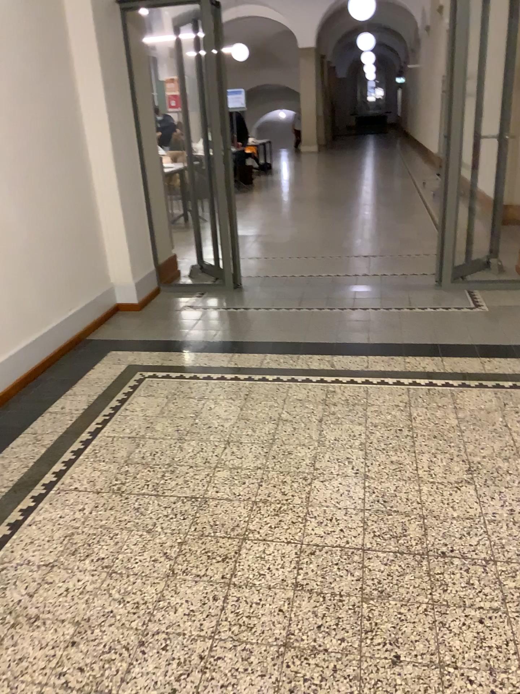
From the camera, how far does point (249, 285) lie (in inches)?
185

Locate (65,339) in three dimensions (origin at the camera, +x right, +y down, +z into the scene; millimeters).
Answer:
(-1256, -3, 3734)

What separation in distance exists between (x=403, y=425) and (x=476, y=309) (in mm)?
1707

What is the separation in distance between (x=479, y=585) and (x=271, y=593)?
62 centimetres

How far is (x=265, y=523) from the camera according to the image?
2.03 metres

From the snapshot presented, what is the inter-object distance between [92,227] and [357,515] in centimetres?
303

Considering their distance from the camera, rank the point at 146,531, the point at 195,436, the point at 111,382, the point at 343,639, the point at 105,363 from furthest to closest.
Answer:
the point at 105,363
the point at 111,382
the point at 195,436
the point at 146,531
the point at 343,639

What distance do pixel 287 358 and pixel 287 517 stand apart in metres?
1.43

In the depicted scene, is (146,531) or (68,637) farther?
(146,531)

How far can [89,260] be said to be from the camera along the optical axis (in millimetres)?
4160

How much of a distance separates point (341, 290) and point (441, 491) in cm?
253

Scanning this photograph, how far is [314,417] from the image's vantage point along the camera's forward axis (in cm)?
271

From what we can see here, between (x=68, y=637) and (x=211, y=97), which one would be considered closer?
(x=68, y=637)

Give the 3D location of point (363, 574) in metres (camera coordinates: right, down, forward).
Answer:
(0.32, 0.72, 1.77)

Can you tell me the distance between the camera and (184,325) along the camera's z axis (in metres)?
3.99

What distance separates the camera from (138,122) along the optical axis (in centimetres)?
452

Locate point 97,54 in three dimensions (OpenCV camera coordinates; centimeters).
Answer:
(-110, -194, 391)

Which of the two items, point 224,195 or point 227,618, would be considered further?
point 224,195

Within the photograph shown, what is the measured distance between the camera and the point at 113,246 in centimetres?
429

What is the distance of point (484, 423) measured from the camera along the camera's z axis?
101 inches

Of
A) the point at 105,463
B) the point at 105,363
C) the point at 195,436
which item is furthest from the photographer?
the point at 105,363

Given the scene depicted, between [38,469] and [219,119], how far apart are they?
307 cm

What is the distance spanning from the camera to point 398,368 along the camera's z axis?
316 centimetres
